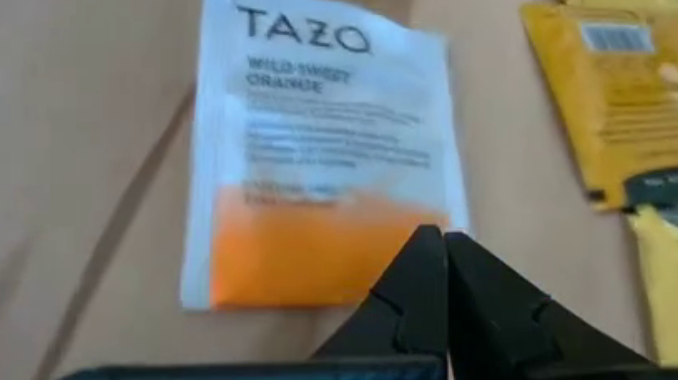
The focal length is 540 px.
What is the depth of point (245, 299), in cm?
10.8
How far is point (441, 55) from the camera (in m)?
0.160
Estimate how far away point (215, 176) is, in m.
0.118
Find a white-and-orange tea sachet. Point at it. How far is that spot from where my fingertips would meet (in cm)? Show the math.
Where the fingertips would meet: at (450, 253), depth ≈ 11.0 cm
White-and-orange tea sachet: at (321, 136), depth ≈ 13.2 cm
Ahead = object depth - fingertip depth = 13.2 - 11.0 = 2.2 cm
Right of the fingertips ≈ -2.9 cm
Down from the fingertips ≈ -2.4 cm
Total distance = √(ahead² + right² + down²) = √(2.2² + (-2.9)² + (-2.4)²) = 4.4 cm
